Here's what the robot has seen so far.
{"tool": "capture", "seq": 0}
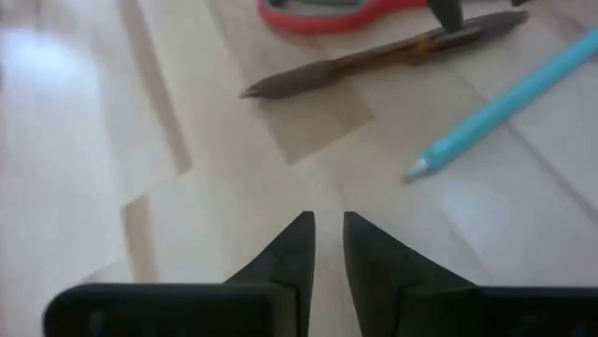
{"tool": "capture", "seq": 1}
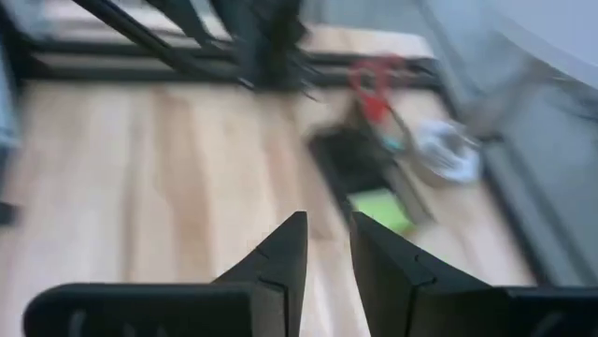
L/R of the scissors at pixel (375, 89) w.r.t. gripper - Right
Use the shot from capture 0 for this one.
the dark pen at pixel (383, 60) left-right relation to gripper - Right
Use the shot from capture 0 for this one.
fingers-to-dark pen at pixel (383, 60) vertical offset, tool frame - Up: 5.4 cm
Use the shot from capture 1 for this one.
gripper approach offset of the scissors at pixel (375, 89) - 36.6 cm
